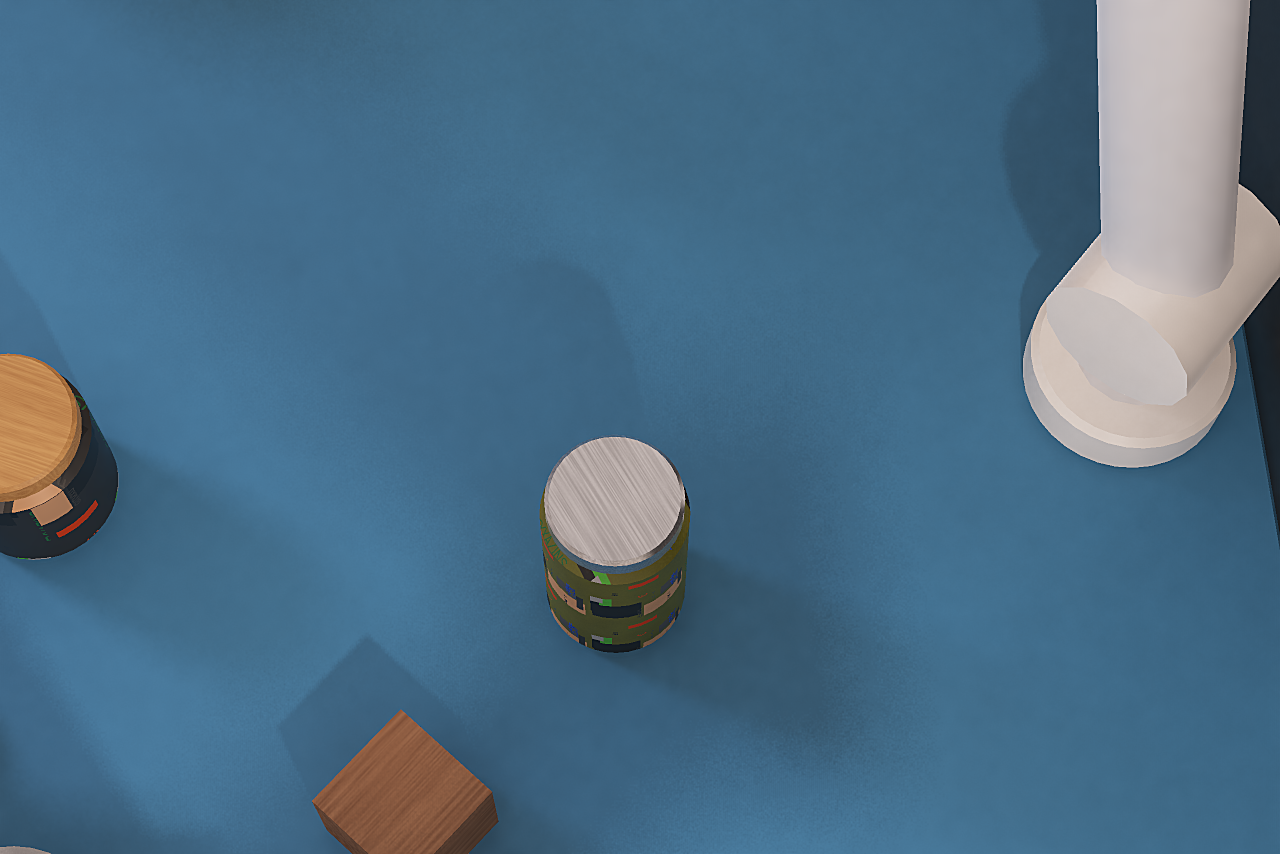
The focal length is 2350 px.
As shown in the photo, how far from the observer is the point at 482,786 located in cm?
111.8

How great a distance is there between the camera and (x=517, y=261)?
129.4 cm

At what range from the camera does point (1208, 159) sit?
103.3 cm

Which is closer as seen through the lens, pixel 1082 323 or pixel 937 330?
pixel 1082 323

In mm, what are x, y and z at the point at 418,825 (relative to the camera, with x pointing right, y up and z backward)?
(-105, -188, -1111)

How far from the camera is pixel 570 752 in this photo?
1.187 metres

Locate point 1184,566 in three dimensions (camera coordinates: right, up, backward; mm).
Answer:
(284, -73, -1227)

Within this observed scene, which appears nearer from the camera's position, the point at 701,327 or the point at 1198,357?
the point at 1198,357

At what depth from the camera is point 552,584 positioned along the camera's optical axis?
1156 millimetres

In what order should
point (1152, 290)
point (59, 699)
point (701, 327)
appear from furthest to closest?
1. point (701, 327)
2. point (59, 699)
3. point (1152, 290)

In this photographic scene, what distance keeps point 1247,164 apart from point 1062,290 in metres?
0.185

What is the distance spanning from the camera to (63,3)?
135.7cm

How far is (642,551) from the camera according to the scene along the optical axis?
1088 millimetres

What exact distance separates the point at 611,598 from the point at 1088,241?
367 mm

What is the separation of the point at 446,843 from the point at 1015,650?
0.312 metres

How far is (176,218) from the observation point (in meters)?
1.303

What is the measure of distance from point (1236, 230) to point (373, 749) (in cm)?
48.4
